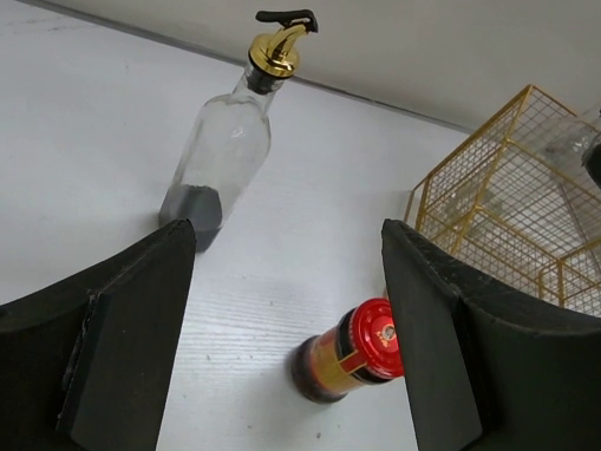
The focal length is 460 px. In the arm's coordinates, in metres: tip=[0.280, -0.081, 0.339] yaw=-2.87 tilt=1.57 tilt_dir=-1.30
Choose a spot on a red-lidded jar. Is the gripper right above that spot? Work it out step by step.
Red-lidded jar: pixel (355, 354)
Going straight down, the gripper lands at: (132, 422)
Gap right in the image ~ 0.146 m
Gap up in the image ~ 0.039 m
Image right, in the arm's axes = (cos(yaw), sin(yaw)) = (cos(-2.87), sin(-2.87)) = (-0.963, -0.268)
Image up, in the arm's axes = (-sin(yaw), cos(yaw)) = (0.268, -0.963)
Move = gap right * image right + gap up * image up = 0.146 * (-0.963, -0.268) + 0.039 * (0.268, -0.963) = (-0.130, -0.077) m
New position = tip + move = (0.280, -0.081) + (-0.130, -0.077) = (0.150, -0.158) m
Distance to move = sqrt((-0.130)**2 + (-0.077)**2) = 0.151 m
Lined up (within 0.02 m)? 0.151 >= 0.02, so no
